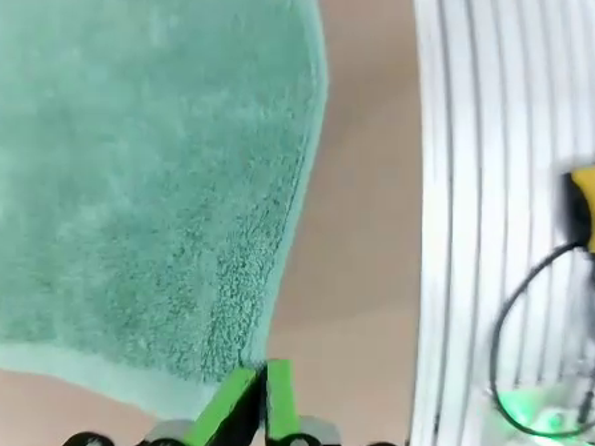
<question>What's the camera's distance to pixel <341, 342> (centimeters)?</question>
<answer>28.8 cm</answer>
<question>Compare the depth of pixel <589, 195> and pixel <0, 143>. Which is farther?</question>
<answer>pixel <589, 195></answer>
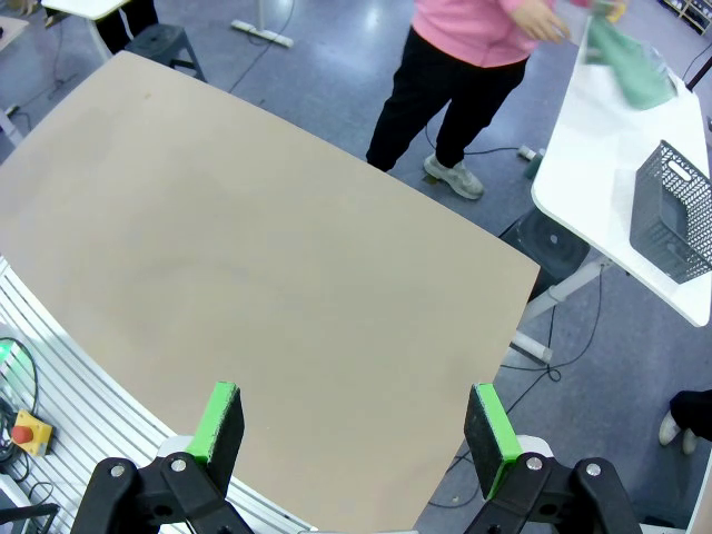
<question>What's the camera's distance to pixel <553, 229> (centimeters)?</question>
<answer>130.8 cm</answer>
<question>Compare the depth of pixel <26, 257> and pixel <475, 178>. Which is farther?</question>
<answer>pixel <475, 178></answer>
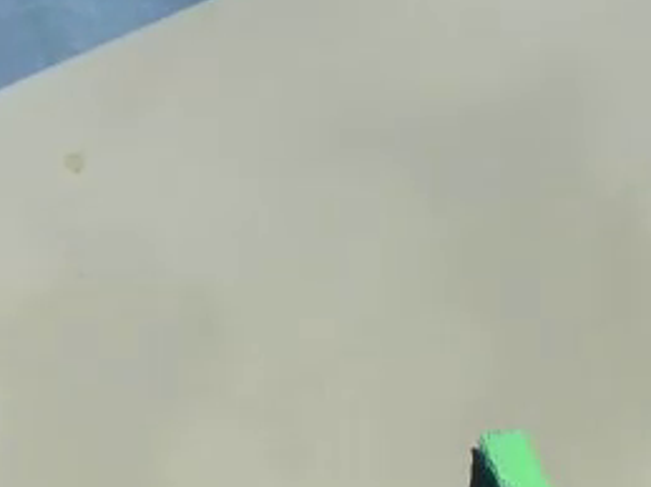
<question>What's the camera's distance to pixel <202, 277> (centimeters)?</question>
<answer>71.1 cm</answer>
